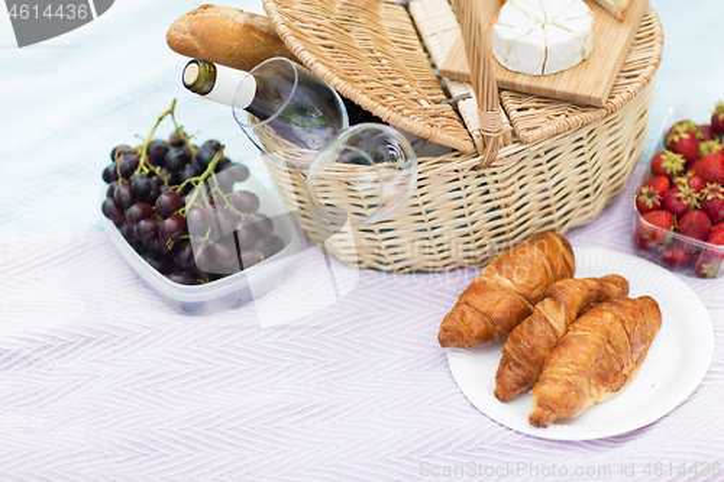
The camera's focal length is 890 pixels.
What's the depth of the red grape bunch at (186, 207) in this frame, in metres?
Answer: approx. 0.843 metres
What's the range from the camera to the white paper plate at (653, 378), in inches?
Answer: approx. 30.4 inches
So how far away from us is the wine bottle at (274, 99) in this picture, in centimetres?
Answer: approx. 74.9 centimetres
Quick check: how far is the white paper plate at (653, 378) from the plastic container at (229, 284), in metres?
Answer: approx. 0.393 metres
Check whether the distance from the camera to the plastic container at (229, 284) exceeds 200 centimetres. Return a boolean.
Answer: false
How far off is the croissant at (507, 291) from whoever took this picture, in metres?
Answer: approx. 0.800 metres
